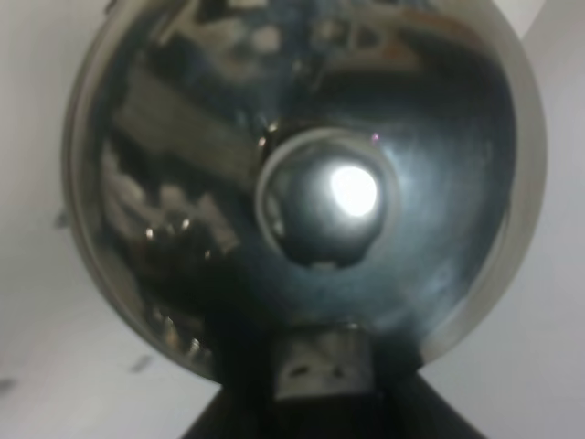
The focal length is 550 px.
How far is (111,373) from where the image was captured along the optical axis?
11.20 inches

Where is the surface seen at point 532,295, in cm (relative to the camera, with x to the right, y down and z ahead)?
(17.7, 5.3, 40.6)

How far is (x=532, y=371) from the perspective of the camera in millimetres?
410

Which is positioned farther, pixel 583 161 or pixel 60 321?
pixel 583 161

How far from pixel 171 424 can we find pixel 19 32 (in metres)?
0.263

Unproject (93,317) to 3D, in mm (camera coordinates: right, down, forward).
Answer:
(-90, 43, 255)

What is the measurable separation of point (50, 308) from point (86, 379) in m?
0.056

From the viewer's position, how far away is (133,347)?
0.286 m

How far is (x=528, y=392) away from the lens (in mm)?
412

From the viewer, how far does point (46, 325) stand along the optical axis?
0.781 ft

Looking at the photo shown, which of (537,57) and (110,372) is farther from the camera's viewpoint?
(537,57)

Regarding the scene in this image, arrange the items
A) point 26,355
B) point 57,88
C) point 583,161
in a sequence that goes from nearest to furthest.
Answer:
point 57,88, point 26,355, point 583,161

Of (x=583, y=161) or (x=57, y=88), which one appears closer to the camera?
(x=57, y=88)

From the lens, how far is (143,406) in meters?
0.320

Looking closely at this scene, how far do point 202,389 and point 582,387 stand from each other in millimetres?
267

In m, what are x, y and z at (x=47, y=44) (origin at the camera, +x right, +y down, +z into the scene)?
(-0.076, -0.056, 0.175)

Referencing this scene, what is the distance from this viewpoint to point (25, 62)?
17.4cm

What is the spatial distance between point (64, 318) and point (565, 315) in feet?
1.090

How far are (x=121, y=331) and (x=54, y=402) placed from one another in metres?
0.045

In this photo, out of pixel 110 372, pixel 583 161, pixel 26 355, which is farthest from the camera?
pixel 583 161

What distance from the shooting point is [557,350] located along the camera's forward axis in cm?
40.1

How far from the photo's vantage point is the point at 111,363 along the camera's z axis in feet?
0.917

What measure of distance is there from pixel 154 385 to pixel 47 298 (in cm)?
10.8
